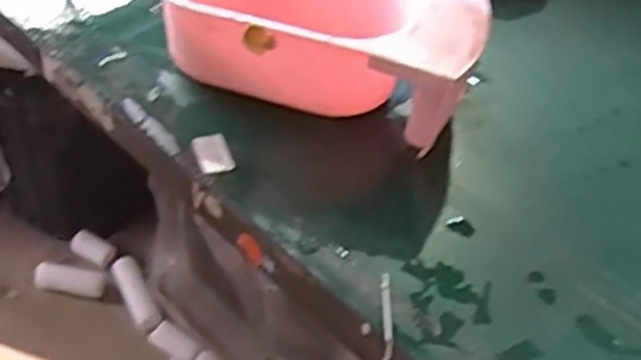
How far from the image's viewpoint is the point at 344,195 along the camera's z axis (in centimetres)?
64.2

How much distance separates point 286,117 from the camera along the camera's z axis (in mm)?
697

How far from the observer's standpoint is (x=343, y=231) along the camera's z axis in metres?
0.61

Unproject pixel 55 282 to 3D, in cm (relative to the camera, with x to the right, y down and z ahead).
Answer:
(-49.0, 18.9, 141.6)

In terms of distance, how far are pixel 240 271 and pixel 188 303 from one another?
0.647 ft

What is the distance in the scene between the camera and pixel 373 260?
0.59 meters

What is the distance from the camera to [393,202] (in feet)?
2.08

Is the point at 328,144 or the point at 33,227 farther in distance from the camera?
the point at 33,227

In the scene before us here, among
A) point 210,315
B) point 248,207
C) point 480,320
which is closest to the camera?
point 480,320

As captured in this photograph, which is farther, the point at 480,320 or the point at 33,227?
the point at 33,227

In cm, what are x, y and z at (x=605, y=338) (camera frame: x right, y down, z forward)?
(19.9, 11.0, 55.2)

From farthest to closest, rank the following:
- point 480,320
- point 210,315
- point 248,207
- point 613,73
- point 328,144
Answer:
point 210,315 → point 613,73 → point 328,144 → point 248,207 → point 480,320

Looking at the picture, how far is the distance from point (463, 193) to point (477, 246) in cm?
6.1

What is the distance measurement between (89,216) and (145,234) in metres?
0.12

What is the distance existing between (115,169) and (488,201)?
88.8cm

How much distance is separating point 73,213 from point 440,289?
103.4cm

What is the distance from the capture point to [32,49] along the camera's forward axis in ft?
2.58

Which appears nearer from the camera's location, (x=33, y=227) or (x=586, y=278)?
(x=586, y=278)

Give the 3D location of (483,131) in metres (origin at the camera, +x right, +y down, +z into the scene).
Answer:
(0.151, -0.045, 0.721)

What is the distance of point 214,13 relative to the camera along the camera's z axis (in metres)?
0.63

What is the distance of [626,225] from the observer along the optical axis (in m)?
0.65

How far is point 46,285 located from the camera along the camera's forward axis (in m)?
1.41

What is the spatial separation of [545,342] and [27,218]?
117.0 centimetres
